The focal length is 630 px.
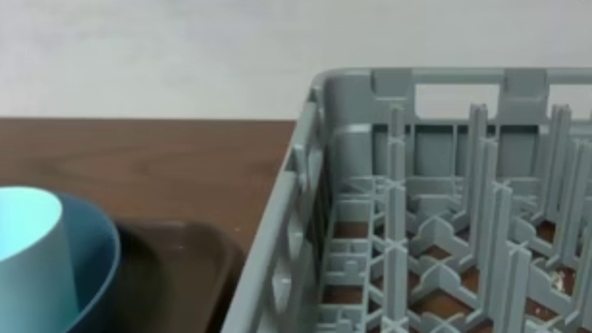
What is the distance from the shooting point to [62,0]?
622 mm

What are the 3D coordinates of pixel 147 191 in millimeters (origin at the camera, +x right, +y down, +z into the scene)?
(-116, 21, 513)

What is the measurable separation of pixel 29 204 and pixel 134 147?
10.54 inches

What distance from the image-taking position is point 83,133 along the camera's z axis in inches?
24.58

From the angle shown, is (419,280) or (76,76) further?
(76,76)

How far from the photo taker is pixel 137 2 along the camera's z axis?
0.61 meters

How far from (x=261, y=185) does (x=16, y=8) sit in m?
0.31

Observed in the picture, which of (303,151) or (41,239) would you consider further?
(303,151)

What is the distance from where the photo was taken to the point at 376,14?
57.4 centimetres

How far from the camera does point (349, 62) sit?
0.60 m

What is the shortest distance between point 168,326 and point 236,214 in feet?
0.41

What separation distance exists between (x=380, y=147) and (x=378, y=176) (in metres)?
0.03

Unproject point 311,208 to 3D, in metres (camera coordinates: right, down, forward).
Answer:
(0.010, 0.024, 0.352)

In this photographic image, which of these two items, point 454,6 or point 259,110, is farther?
point 259,110

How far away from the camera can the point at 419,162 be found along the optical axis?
1.580ft

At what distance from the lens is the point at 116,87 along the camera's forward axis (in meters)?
0.65

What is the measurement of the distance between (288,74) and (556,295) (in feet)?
1.15

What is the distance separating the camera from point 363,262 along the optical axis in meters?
0.39

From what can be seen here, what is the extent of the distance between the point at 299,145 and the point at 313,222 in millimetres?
45

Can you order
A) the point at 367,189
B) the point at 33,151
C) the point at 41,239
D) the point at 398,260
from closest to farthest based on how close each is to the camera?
the point at 41,239 → the point at 398,260 → the point at 367,189 → the point at 33,151

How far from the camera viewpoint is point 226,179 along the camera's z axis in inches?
20.57

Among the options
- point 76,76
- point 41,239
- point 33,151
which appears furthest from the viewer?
point 76,76

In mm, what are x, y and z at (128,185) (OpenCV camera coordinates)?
(-134, 17, 525)
